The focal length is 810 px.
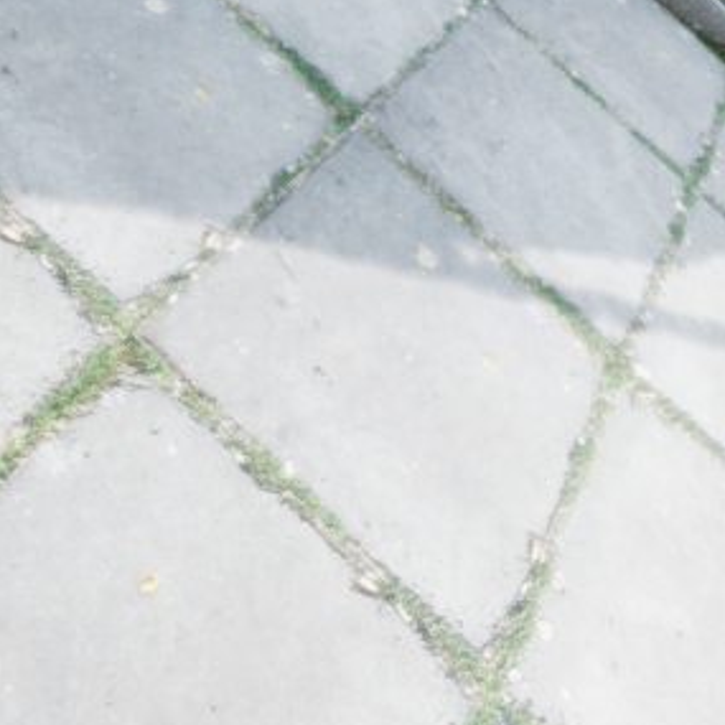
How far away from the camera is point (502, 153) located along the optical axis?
2544mm

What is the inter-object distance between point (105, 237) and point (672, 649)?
5.13ft

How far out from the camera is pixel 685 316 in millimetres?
2672

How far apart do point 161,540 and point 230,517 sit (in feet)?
0.48

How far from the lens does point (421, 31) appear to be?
2.60m

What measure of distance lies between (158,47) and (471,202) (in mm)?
990

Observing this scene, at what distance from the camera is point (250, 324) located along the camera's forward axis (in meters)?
1.81

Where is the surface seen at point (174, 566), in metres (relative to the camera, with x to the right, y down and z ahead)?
(-0.35, 0.36, 1.52)

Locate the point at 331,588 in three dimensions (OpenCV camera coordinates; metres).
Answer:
(-0.07, 0.42, 1.68)

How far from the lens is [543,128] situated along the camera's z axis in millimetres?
2717

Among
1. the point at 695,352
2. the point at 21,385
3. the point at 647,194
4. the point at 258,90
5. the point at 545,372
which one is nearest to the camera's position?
the point at 21,385

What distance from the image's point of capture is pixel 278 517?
1674 millimetres

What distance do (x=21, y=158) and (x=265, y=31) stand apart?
0.90m

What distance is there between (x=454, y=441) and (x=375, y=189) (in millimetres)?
688

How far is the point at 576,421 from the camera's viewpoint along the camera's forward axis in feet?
7.32

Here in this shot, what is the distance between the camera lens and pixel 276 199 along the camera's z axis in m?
1.98

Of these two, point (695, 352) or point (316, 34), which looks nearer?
point (316, 34)

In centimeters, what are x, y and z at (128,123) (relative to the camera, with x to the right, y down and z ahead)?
(-56, -57, 183)

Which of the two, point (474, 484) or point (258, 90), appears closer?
point (474, 484)

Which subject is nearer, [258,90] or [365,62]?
[258,90]

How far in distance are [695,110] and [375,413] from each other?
7.23 feet

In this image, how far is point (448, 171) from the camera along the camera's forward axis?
2375 millimetres

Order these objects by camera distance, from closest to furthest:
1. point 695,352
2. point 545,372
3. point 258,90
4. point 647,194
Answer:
point 258,90
point 545,372
point 695,352
point 647,194
